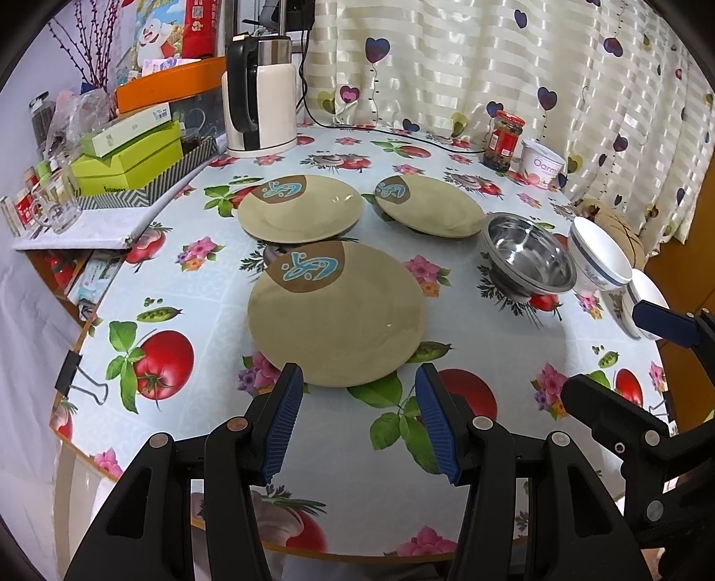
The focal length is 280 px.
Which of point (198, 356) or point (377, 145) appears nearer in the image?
point (198, 356)

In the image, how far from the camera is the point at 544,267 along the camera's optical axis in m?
0.287

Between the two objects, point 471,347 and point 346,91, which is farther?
point 346,91

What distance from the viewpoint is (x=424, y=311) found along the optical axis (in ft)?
0.743

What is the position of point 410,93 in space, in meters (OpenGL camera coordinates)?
(0.120, 0.451, -0.509)

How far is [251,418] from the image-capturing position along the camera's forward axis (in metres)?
0.079

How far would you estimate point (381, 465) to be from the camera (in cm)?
15.6

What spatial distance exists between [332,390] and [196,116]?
63.7 cm

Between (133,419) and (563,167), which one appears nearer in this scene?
(133,419)

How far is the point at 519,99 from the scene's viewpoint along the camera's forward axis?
0.478 meters

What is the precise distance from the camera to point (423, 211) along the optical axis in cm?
34.1

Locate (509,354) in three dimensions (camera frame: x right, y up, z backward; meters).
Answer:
(0.137, -0.057, -0.218)

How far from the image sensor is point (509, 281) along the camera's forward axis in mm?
256

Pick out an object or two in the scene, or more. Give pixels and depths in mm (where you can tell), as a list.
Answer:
- steel bowl [530, 255]: 297 mm
- white bowl [599, 259]
- red-lidded jar [505, 140]: 455 mm
- yoghurt tub [541, 162]: 456 mm
- electric kettle [262, 97]: 366 mm
- binder clip [68, 372]

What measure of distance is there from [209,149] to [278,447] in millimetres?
575

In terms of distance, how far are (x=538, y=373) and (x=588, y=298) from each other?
0.576 feet

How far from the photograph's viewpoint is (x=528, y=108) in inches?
19.27

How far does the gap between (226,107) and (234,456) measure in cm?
53.5
